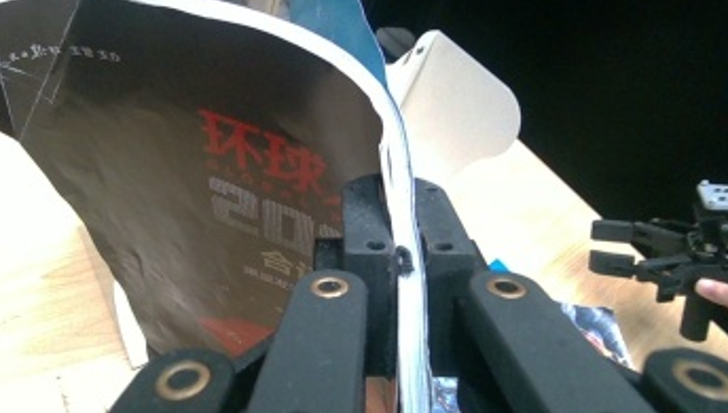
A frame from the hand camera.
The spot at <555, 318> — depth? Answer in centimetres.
~6.5 centimetres.
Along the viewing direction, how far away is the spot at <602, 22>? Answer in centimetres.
~121.6 centimetres.
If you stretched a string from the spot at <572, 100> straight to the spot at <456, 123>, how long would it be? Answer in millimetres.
~1003 millimetres.
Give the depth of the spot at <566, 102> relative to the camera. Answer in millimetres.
~1344 millimetres.
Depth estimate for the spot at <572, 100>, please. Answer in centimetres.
~132.8 centimetres.
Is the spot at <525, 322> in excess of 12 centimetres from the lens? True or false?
False.
